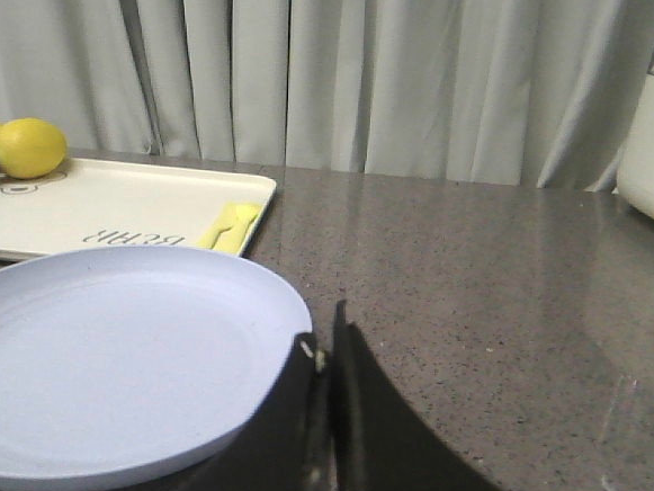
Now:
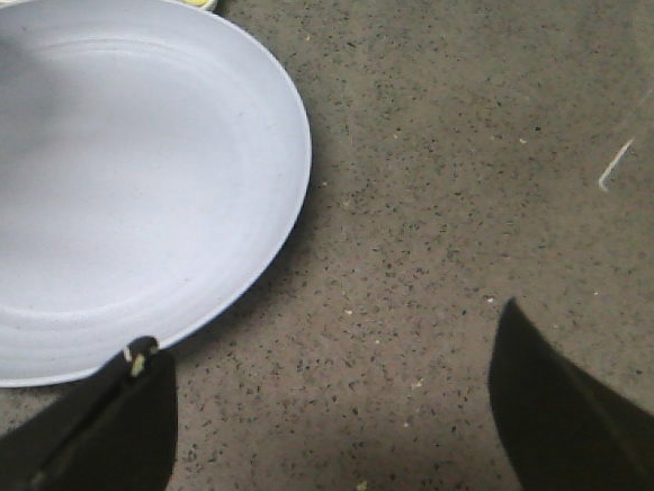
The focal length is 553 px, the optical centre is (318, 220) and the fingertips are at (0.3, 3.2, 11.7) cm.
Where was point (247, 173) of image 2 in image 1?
[257, 361]
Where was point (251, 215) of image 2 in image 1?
[259, 386]
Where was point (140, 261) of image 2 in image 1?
[159, 419]
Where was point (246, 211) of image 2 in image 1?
[255, 385]
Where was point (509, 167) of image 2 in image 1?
[481, 366]
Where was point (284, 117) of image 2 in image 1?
[290, 320]
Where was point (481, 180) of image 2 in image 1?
[458, 375]
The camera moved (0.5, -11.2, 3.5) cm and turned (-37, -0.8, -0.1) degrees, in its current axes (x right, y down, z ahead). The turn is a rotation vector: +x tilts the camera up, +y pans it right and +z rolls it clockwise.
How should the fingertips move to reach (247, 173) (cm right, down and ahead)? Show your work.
In image 1: (257, 361)
Lens distortion: small
With the camera's turn undone = (257, 361) rotated by (37, 0.8, 0.1) degrees = (262, -11)
Parallax in y = -11 - 173 = -184 px
Pixels from centre = -11 - 220 = -231 px
Depth = (focal length * move down - pixels from centre * move ahead) / parallax = (553 * (-11.2) - (-231) * 3.5) / (-184) = (-6193.6 - (-808.5)) / (-184) = -5385.1 / (-184) = 29.3 cm
Right of the camera = (x - centre x) * depth / focal length = (247 - 318) * 29.3 / 553 = -3.8 cm
Down from the camera = (y - centre y) * depth / focal length = (173 - 220) * 29.3 / 553 = -2.5 cm
From the fingertips = (right, down, depth) - fingertips = (-3.8, -2.5, 29.3) - (0.3, 3.2, 11.7) = (-4.1, -5.7, 17.6) cm
Between the fingers? no
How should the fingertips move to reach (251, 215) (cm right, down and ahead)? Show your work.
In image 1: (259, 386)
Lens distortion: small
With the camera's turn undone = (259, 386) rotated by (37, 0.8, 0.1) degrees = (266, 15)
Parallax in y = 15 - 215 = -200 px
Pixels from centre = 15 - 220 = -205 px
Depth = (focal length * move down - pixels from centre * move ahead) / parallax = (553 * (-11.2) - (-205) * 3.5) / (-200) = (-6193.6 - (-717.5)) / (-200) = -5476.1 / (-200) = 27.4 cm
Right of the camera = (x - centre x) * depth / focal length = (251 - 318) * 27.4 / 553 = -3.3 cm
Down from the camera = (y - centre y) * depth / focal length = (215 - 220) * 27.4 / 553 = -0.2 cm
From the fingertips = (right, down, depth) - fingertips = (-3.3, -0.2, 27.4) - (0.3, 3.2, 11.7) = (-3.6, -3.4, 15.7) cm
Between the fingers? no
